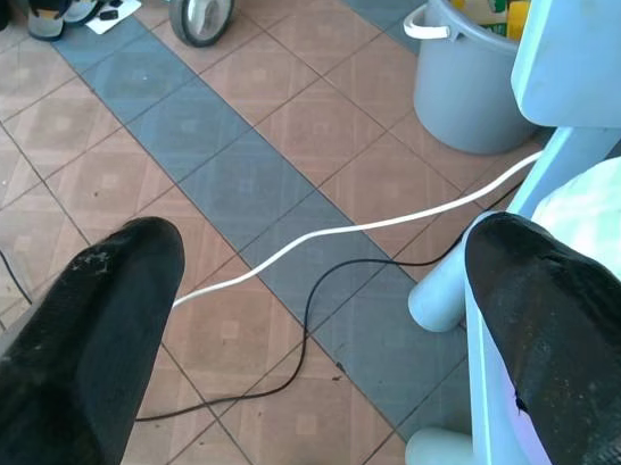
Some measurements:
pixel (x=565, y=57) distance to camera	29.7 centimetres
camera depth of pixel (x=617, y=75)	30.6 centimetres
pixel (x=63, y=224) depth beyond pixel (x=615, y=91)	54.6 centimetres
